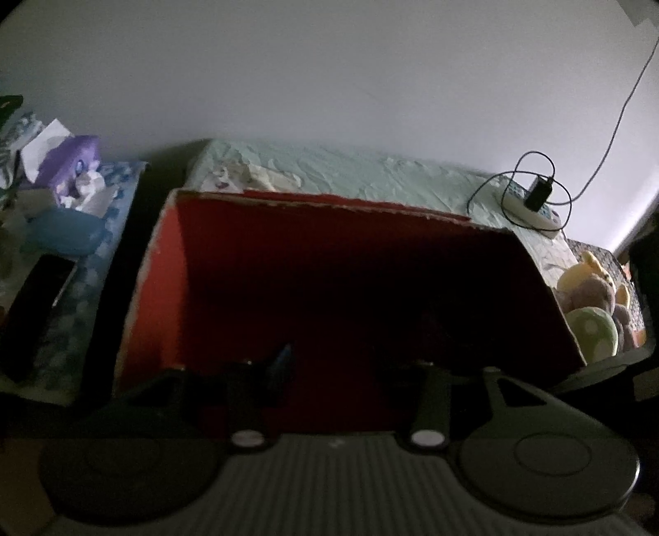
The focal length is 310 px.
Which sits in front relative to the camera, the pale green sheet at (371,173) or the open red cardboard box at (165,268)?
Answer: the open red cardboard box
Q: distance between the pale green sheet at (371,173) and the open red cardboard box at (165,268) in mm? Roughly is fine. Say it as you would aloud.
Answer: four hundred twenty-eight millimetres
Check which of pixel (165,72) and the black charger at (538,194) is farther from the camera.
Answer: the black charger at (538,194)
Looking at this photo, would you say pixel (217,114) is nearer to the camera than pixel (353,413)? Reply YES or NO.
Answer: NO
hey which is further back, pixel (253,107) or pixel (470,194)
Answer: pixel (470,194)
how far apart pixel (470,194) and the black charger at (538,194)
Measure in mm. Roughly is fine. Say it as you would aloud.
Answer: one hundred fifty millimetres
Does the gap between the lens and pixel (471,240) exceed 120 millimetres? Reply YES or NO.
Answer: YES
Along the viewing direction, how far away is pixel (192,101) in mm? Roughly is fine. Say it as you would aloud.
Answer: four hundred thirty-nine millimetres
